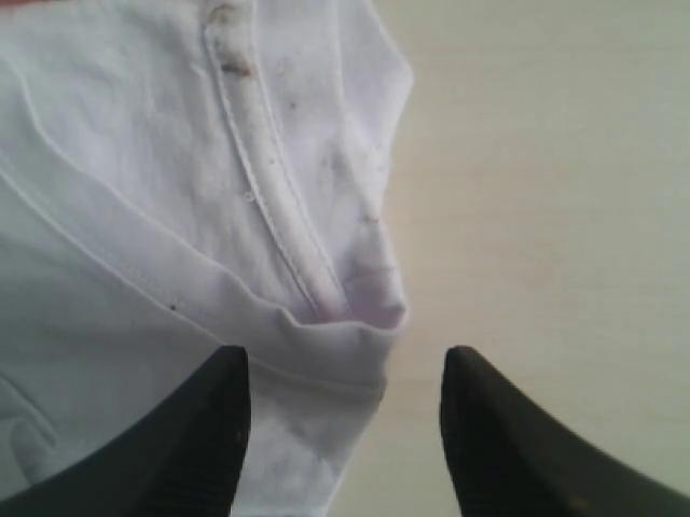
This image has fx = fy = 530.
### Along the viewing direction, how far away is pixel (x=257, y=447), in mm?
about 146mm

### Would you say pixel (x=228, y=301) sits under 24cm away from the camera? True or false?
true

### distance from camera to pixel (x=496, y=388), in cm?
about 9.6cm

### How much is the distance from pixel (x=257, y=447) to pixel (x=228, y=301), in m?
about 0.044m

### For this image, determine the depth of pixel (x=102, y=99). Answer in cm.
about 12.5cm

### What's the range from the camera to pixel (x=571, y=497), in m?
about 0.065m

